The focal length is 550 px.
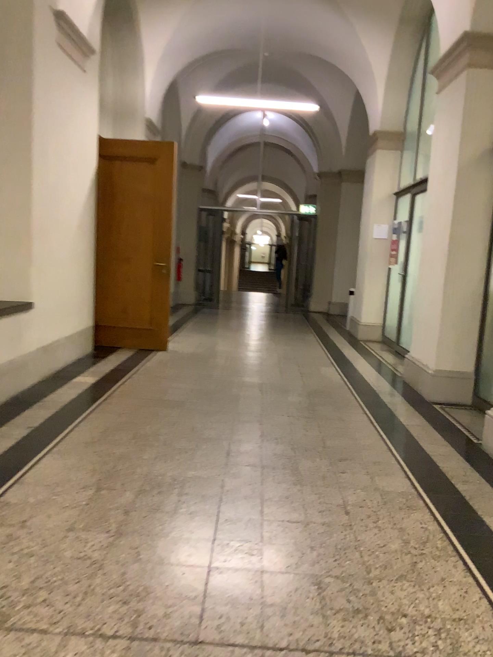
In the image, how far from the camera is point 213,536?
7.41 ft

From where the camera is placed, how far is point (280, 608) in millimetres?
1827

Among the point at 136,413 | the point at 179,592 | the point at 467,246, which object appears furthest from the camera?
the point at 467,246

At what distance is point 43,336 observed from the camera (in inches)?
178

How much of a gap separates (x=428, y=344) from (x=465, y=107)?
80.1 inches

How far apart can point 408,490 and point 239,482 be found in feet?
2.89

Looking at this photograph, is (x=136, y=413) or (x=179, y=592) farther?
(x=136, y=413)

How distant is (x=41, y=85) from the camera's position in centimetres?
425

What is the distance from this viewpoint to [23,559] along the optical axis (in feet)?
6.60

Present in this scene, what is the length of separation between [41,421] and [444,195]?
3.73 metres

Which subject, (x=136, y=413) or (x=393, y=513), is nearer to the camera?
(x=393, y=513)

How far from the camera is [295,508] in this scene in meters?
2.56

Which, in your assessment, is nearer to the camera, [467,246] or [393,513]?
[393,513]

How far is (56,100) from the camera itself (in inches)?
176

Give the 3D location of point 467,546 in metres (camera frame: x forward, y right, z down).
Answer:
(2.29, 0.93, 0.95)

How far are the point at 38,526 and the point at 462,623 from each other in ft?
5.38

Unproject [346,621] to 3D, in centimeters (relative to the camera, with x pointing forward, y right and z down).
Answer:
(178, 33, 98)

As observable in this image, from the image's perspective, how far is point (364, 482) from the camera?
2.89 meters

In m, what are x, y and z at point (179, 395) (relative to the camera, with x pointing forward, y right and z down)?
(4.32, -0.52, 0.59)

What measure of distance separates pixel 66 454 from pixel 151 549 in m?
1.09

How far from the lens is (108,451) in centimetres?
308

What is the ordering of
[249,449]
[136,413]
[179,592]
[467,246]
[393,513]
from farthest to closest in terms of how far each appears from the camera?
1. [467,246]
2. [136,413]
3. [249,449]
4. [393,513]
5. [179,592]

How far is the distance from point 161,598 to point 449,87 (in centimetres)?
456
